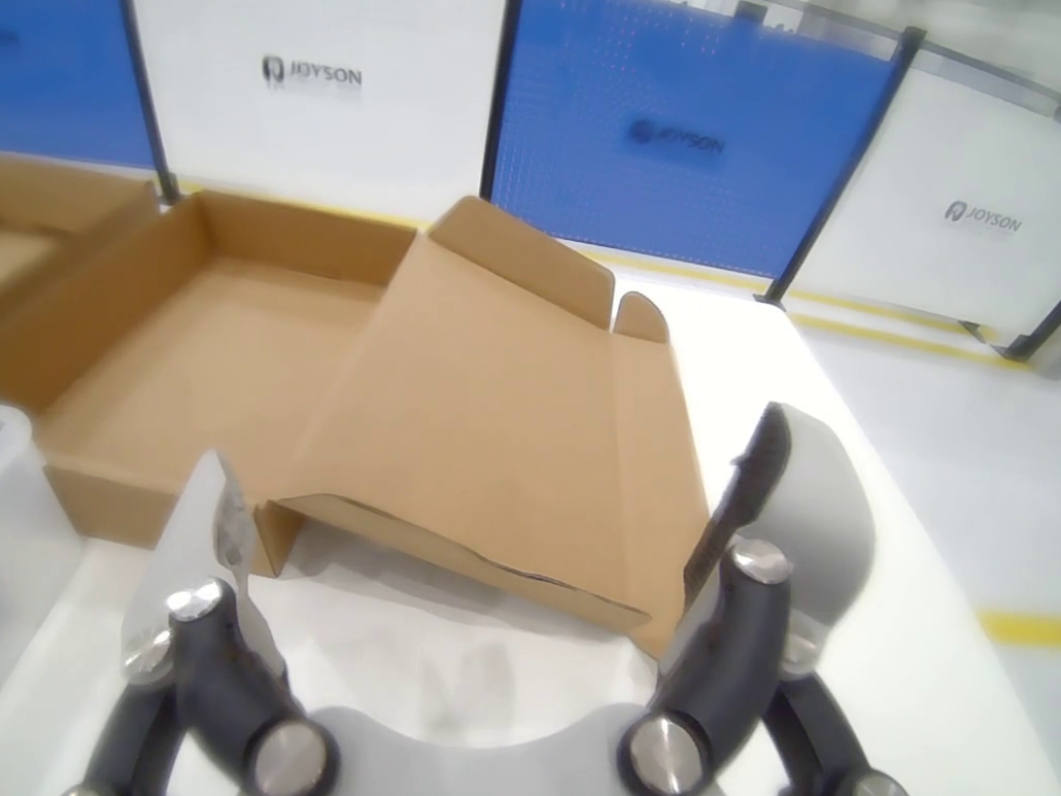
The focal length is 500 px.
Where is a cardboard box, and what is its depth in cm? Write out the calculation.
Pixel: (450, 393)
Edges: (16, 311), (694, 452)
Span in pixels = √((694 − 16)² + (452 − 311)²) = 693 px
Physical span ≈ 48.8 cm
Depth = focal length × physical span / span in pixels = 500 × 48.8 / 693 = 35.2 cm
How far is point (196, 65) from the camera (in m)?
1.98
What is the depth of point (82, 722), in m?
0.21
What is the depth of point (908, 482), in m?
1.79
